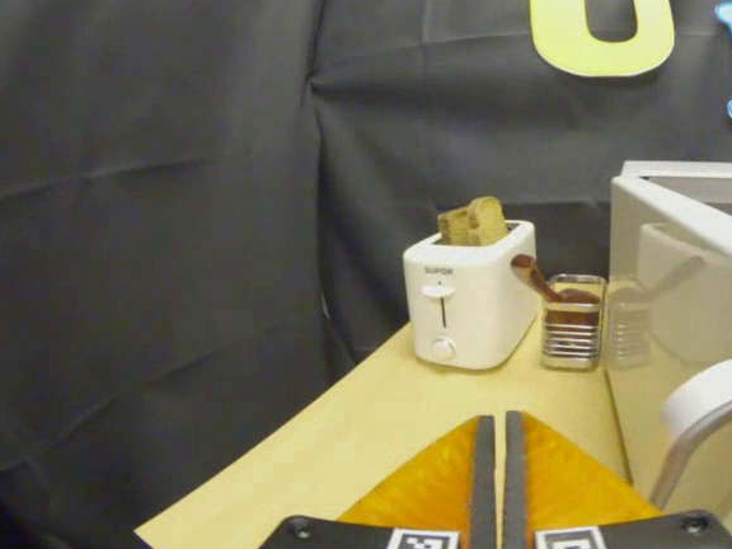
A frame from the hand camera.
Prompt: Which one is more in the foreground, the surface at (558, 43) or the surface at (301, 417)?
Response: The surface at (301, 417)

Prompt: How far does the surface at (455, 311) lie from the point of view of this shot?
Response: About 48.6 cm

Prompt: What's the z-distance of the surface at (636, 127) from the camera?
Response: About 62.3 cm

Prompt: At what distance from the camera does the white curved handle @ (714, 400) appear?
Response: About 8.7 cm

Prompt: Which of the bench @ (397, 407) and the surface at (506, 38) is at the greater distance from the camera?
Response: The surface at (506, 38)

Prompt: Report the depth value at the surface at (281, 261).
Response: About 87.4 cm

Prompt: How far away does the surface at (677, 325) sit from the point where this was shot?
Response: About 17.7 cm

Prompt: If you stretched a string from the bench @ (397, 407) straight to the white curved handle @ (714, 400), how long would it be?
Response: About 40.3 cm

